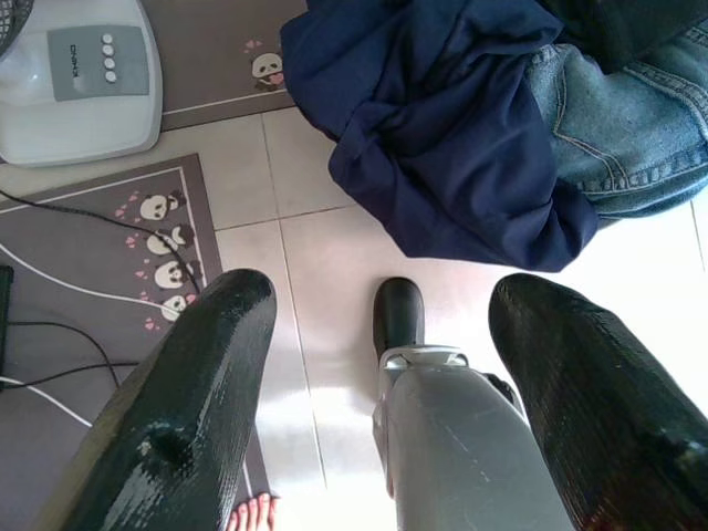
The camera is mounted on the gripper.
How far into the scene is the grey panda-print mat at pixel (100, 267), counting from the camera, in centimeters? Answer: 66.7 cm
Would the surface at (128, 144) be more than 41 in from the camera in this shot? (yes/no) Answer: no
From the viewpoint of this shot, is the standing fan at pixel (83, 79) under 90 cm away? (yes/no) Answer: yes
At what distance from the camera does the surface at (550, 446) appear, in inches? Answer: 3.1 in
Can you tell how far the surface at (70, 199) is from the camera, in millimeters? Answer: 672 mm
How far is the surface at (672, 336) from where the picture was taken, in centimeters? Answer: 63.4 cm
